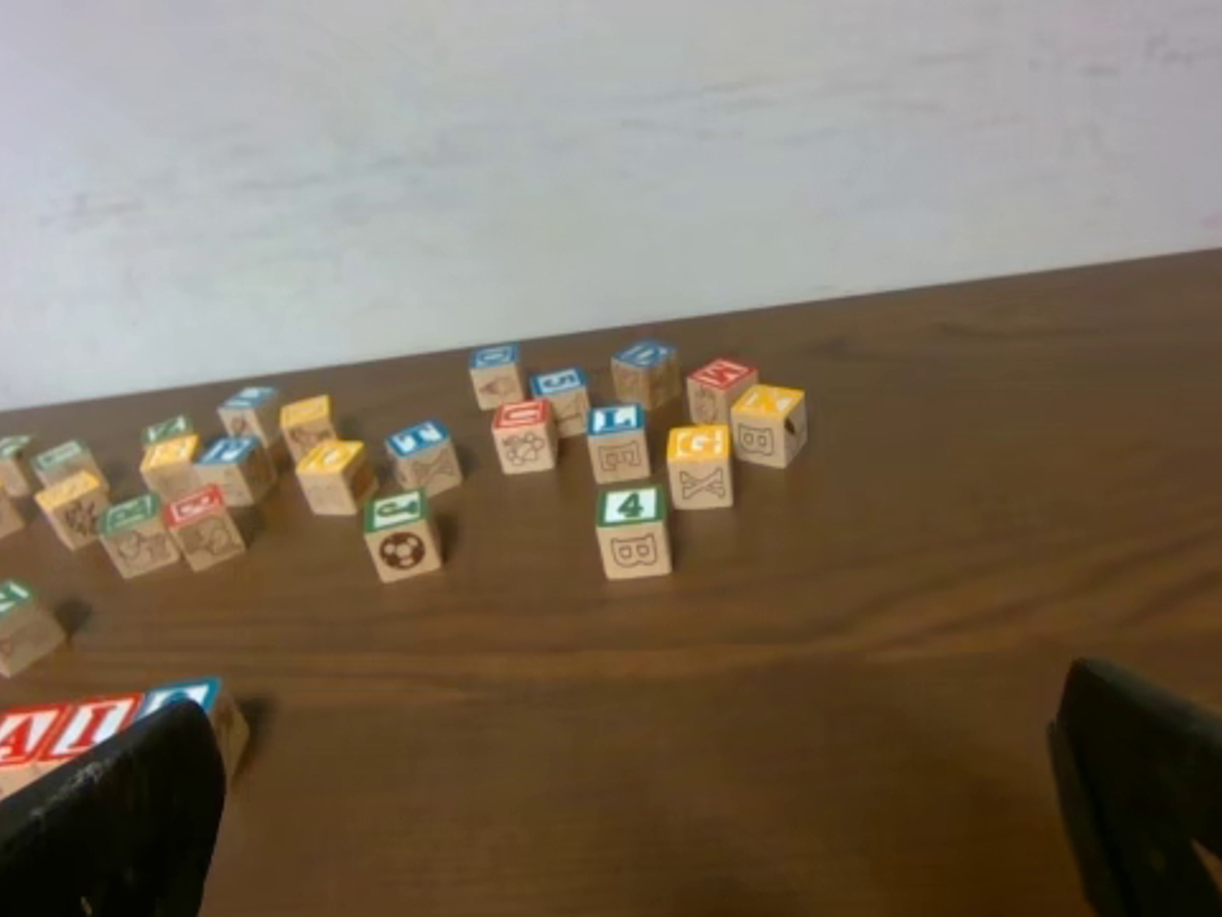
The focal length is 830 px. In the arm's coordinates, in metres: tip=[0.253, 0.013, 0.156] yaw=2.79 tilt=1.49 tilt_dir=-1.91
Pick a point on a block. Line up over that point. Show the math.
Block: pixel (635, 548)
Going straight down, the gripper lands: below the image
Gap right in the image ~ -0.011 m
Gap up in the image ~ 0.236 m
Image right, in the arm's axes = (cos(yaw), sin(yaw)) = (cos(2.79), sin(2.79)) = (-0.939, 0.344)
Image up, in the arm's axes = (-sin(yaw), cos(yaw)) = (-0.344, -0.939)
Move = gap right * image right + gap up * image up = -0.011 * (-0.939, 0.344) + 0.236 * (-0.344, -0.939) = (-0.071, -0.225) m
Goal = tip + move = (0.253, 0.013) + (-0.071, -0.225) = (0.182, -0.212) m
Distance to move = sqrt((-0.071)**2 + (-0.225)**2) = 0.236 m
Lined up before the move (within 0.02 m)? 0.236 >= 0.02, so no
